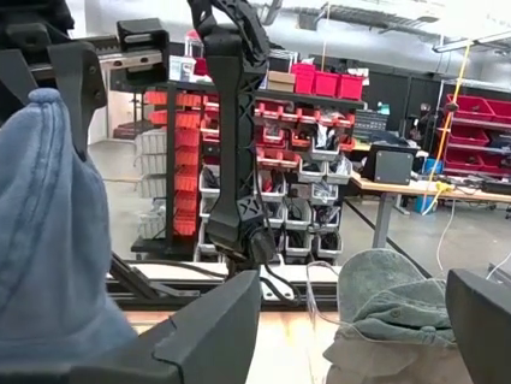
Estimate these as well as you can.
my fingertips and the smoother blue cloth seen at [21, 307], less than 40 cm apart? yep
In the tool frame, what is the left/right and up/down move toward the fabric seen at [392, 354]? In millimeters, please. right: 78; down: 239
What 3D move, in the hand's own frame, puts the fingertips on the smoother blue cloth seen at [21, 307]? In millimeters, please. left: 162; down: 57; forward: 73
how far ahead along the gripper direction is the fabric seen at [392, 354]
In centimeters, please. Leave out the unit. 25.6
